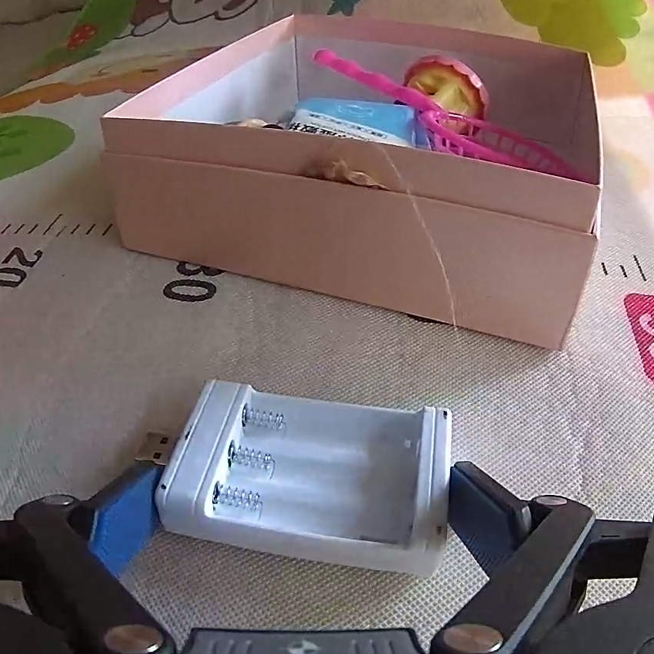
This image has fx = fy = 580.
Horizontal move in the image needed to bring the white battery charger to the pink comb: right.
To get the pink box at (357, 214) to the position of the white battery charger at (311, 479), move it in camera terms 0.7 in to the left, 3.1 in down and 2.5 in back.
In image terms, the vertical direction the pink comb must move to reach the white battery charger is down.
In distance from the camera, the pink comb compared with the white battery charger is farther.
